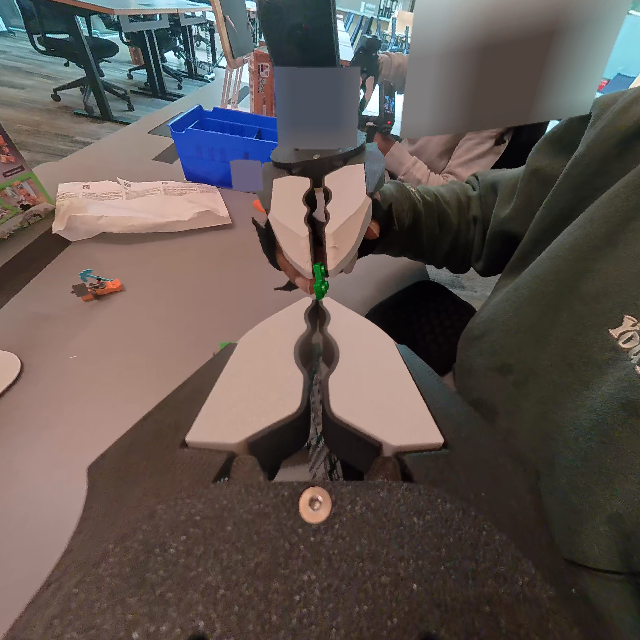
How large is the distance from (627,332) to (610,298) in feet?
0.094

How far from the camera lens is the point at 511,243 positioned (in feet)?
1.090

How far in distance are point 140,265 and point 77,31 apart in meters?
3.232

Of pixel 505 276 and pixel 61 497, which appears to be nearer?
pixel 61 497

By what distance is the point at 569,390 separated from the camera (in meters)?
0.204

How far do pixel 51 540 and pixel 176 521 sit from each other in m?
0.259

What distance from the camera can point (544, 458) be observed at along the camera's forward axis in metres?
0.204

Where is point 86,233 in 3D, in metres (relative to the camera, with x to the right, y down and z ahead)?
(-0.347, -0.128, 0.399)

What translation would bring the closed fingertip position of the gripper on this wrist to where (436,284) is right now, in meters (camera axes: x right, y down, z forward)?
(0.190, -0.049, 0.291)

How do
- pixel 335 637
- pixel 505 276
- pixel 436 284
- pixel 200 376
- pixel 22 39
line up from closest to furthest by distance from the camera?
pixel 335 637 → pixel 200 376 → pixel 505 276 → pixel 436 284 → pixel 22 39

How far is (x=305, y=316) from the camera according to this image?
0.111m

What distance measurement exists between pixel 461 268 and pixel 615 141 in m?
0.184

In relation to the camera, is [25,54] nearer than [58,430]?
No

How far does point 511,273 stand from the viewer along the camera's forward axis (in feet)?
0.986

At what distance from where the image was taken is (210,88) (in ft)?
3.769

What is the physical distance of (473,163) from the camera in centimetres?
78.7

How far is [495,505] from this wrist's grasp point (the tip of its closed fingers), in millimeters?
108

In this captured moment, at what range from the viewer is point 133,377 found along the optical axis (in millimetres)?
282

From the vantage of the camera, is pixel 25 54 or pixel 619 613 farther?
pixel 25 54

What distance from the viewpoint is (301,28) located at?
159mm

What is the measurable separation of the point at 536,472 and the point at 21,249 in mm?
643

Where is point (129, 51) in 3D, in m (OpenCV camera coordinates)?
(-2.583, -3.638, 3.634)

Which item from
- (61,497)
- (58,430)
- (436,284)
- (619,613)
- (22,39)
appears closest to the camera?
(619,613)

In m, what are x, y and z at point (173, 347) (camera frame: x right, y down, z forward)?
(-0.170, 0.032, 0.312)

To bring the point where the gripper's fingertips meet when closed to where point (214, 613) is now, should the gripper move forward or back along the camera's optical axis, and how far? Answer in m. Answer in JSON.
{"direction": "back", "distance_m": 0.106}

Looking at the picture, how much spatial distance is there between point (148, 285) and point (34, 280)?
0.133 meters

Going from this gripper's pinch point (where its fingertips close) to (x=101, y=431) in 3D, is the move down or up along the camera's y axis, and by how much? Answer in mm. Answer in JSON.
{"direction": "down", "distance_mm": 111}
